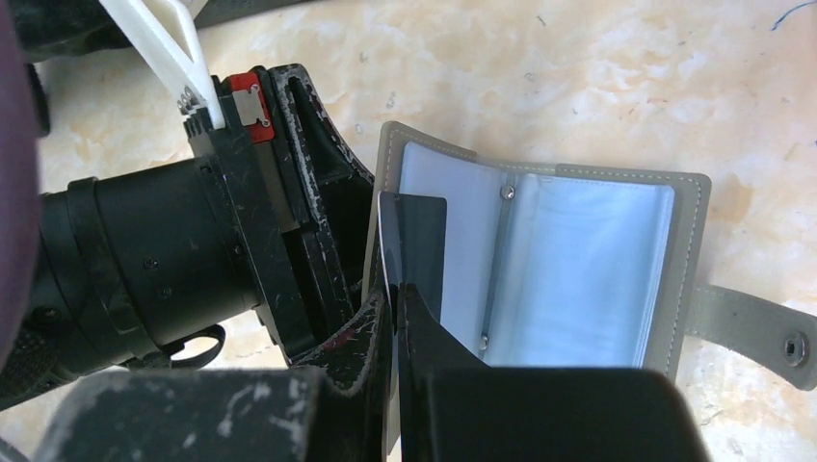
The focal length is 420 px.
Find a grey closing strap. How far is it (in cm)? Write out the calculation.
Location: (736, 320)
Opposite edges: (748, 357), (767, 300)
Apparent size = sqrt((767 - 748)**2 + (357 - 300)**2) = 60 px
Real size ~ 2.2 cm
Distance = focal length * real size / apparent size = 420 * 2.2 / 60 = 15.4 cm
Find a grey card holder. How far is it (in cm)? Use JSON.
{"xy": [571, 293], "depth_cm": 18.5}
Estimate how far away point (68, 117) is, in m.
0.372
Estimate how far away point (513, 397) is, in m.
0.032
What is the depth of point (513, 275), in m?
0.196
